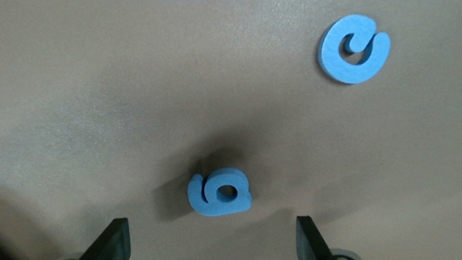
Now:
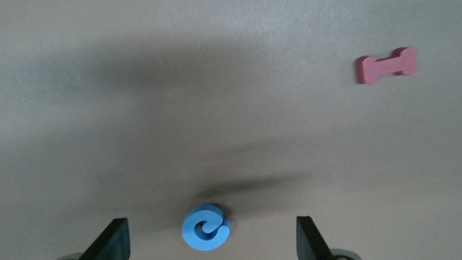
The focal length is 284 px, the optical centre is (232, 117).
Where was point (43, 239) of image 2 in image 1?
[141, 145]
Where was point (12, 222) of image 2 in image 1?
[99, 132]
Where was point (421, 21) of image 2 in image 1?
out of view
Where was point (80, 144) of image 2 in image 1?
out of view
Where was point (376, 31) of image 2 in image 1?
out of view
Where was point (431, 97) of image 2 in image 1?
out of view
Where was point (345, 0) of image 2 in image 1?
out of view
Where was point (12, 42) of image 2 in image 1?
out of view
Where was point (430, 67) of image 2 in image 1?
out of view
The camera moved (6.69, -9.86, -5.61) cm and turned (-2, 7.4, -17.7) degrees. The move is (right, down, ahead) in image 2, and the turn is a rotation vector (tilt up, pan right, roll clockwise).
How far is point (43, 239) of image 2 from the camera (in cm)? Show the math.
In image 1: (141, 145)
Lens distortion: small
With the camera's turn undone = (141, 145) rotated by (2, -7.4, 17.7) degrees = (96, 100)
Parallax in y = 100 - 239 = -139 px
Pixels from centre = 100 - 117 = -17 px
Depth = (focal length * move down - pixels from centre * move ahead) / parallax = (284 * (-9.86) - (-17) * (-5.61)) / (-139) = (-2800.24 - 95.37) / (-139) = -2895.61 / (-139) = 20.8 cm
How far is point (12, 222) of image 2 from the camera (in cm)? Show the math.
In image 1: (99, 132)
Lens distortion: small
With the camera's turn undone = (99, 132) rotated by (2, -7.4, 17.7) degrees = (55, 73)
Parallax in y = 73 - 222 = -149 px
Pixels from centre = 73 - 117 = -44 px
Depth = (focal length * move down - pixels from centre * move ahead) / parallax = (284 * (-9.86) - (-44) * (-5.61)) / (-149) = (-2800.24 - 246.84) / (-149) = -3047.08 / (-149) = 20.5 cm
